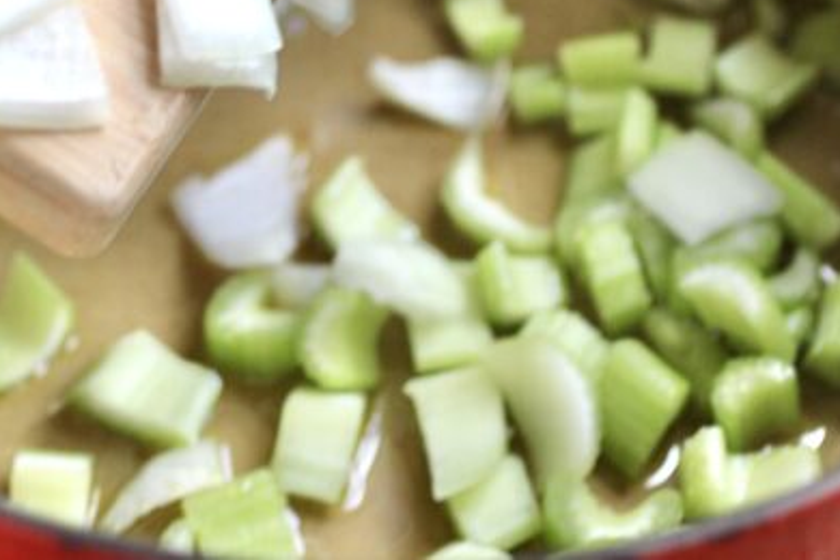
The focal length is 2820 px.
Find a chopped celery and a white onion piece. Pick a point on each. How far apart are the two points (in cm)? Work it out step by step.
Chopped celery: pixel (147, 393), depth ≈ 39.0 cm
White onion piece: pixel (18, 76), depth ≈ 36.1 cm
Difference in the image plane ≈ 4.5 cm
Depth difference = 39.0 − 36.1 = 2.9 cm
Total distance = √(difference in the image plane² + depth difference²) = √(4.5² + 2.9²) = 5.4 cm
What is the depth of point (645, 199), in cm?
41.6
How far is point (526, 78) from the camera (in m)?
0.437
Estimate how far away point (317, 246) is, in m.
0.418
